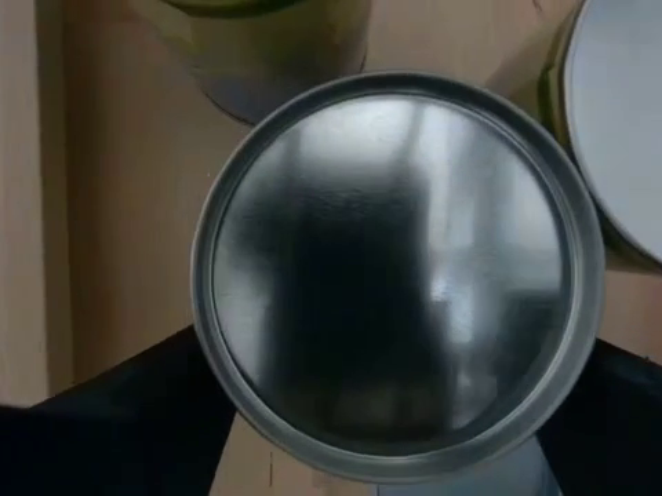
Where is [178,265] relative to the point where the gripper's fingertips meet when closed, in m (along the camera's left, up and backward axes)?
(0.071, 0.014, -0.061)

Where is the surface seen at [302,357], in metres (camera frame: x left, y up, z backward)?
(0.005, -0.018, -0.075)

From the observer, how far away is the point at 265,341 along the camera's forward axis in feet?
0.248

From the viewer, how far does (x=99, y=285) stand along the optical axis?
170 millimetres

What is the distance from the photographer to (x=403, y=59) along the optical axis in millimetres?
168

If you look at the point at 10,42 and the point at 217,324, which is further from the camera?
the point at 10,42

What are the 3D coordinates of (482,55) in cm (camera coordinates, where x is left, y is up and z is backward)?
(-5.8, 7.3, -16.8)

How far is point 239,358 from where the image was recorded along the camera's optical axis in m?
0.075

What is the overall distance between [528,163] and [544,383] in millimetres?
36

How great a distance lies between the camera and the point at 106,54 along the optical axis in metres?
0.168

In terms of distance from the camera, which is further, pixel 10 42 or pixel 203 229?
pixel 10 42

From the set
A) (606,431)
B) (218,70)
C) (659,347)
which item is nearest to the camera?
(606,431)

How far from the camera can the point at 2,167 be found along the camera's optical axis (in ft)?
0.405

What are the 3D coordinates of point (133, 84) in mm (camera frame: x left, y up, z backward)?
(73, 61, -168)

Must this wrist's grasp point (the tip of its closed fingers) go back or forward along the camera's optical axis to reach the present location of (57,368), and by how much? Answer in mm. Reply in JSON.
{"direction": "forward", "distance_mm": 23}

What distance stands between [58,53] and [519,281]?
14.8 centimetres

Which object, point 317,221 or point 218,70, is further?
point 218,70

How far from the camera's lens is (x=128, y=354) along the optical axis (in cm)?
17.0

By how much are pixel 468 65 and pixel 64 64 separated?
15.1 cm

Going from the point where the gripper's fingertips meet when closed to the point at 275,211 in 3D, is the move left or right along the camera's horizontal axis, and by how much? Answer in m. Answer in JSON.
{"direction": "left", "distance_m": 0.023}

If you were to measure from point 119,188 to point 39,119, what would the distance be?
46 mm

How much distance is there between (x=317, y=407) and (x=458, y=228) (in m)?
0.038

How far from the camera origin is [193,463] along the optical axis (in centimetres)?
7.5

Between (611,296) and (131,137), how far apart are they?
0.194 m

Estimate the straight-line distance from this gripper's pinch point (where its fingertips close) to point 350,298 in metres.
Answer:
0.037

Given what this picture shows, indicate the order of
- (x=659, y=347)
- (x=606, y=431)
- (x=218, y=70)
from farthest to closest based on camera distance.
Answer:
(x=659, y=347), (x=218, y=70), (x=606, y=431)

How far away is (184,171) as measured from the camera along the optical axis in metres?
0.169
